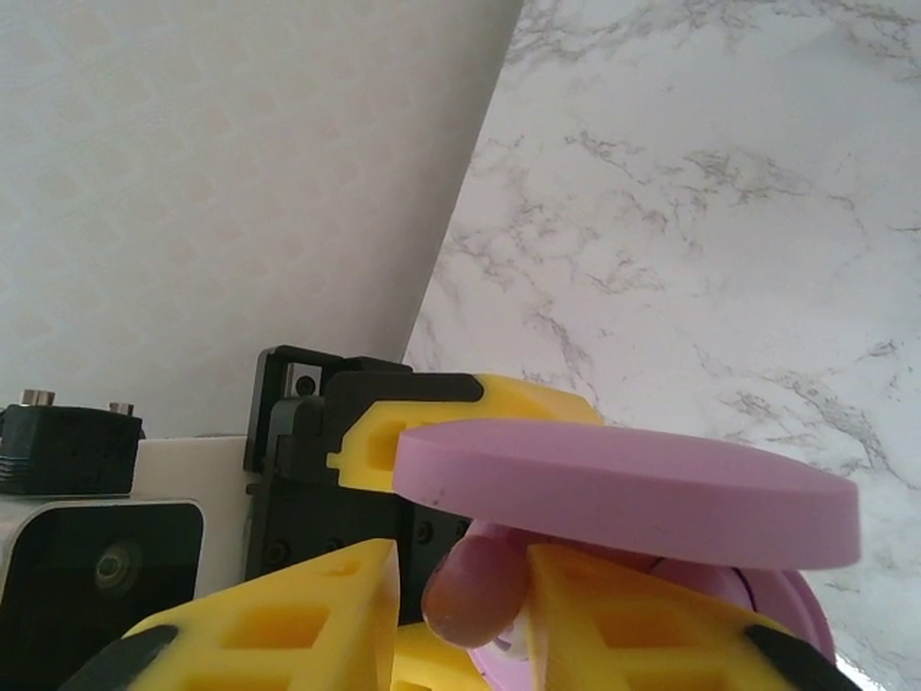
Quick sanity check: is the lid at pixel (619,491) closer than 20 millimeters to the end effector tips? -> No
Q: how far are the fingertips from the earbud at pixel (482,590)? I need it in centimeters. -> 1.1 centimeters
